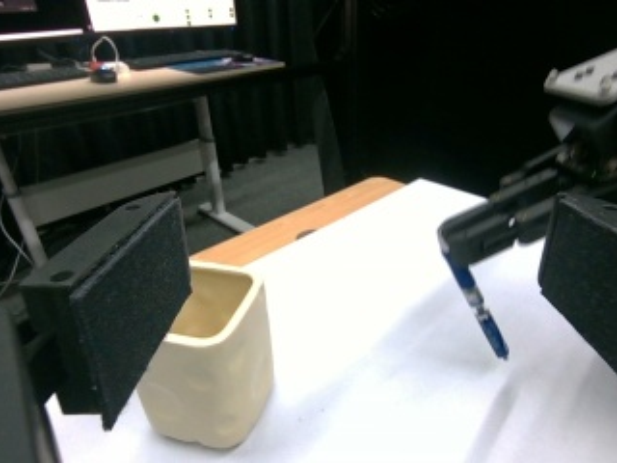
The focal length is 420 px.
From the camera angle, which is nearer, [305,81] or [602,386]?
[602,386]

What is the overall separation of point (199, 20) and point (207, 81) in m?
0.638

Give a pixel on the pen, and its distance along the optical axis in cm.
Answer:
[479, 307], 30.4 cm

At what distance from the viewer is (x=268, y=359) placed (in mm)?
325

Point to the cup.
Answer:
(207, 371)

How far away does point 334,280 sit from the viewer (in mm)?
483

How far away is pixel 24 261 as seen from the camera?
1694 mm

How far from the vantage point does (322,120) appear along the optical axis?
5.246 feet

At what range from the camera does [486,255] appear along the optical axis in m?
0.260

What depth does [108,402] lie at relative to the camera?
68mm

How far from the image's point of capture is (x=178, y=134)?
2.204 metres

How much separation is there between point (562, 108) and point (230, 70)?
1.277 metres

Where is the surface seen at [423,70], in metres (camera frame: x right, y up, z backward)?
(0.369, 0.518, -1.322)

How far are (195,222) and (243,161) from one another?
69.2 centimetres

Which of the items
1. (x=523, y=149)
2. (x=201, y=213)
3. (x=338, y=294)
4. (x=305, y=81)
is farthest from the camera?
(x=305, y=81)

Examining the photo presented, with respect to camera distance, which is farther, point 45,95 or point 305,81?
point 305,81

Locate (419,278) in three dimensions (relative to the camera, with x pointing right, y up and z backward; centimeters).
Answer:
(12.8, -5.4, -47.5)

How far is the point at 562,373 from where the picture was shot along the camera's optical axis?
34.1 cm

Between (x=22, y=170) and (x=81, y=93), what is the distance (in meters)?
0.866
